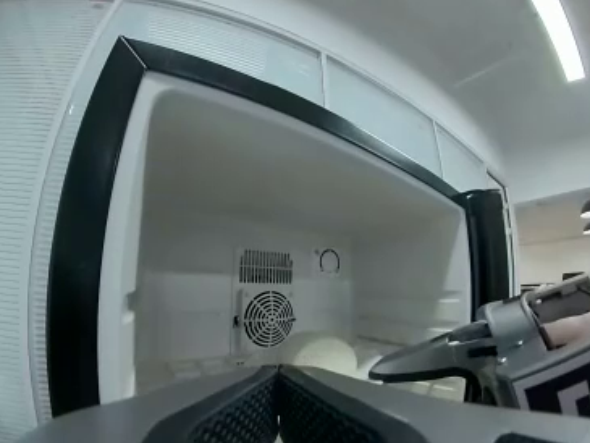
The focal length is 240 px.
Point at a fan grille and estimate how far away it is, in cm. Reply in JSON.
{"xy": [265, 319], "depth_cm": 33.6}
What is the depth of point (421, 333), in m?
0.31
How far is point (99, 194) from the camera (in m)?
0.09
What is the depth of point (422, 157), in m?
1.44
